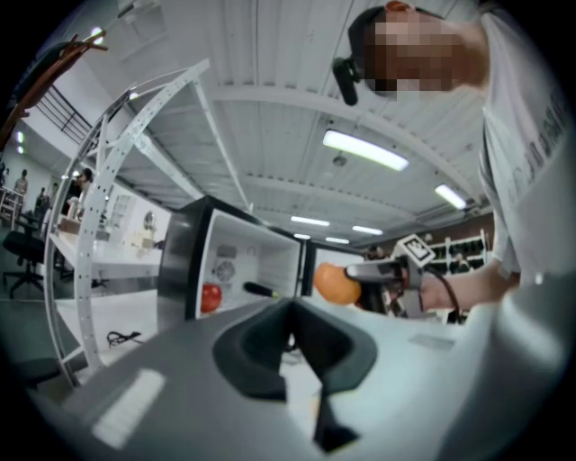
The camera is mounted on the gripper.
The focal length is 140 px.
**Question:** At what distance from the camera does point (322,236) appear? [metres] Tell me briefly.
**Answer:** Point (322,236) appears at a camera distance of 5.45m.

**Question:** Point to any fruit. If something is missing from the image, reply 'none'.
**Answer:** (337,283)

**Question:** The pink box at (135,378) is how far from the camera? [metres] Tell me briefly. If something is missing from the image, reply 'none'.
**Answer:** none

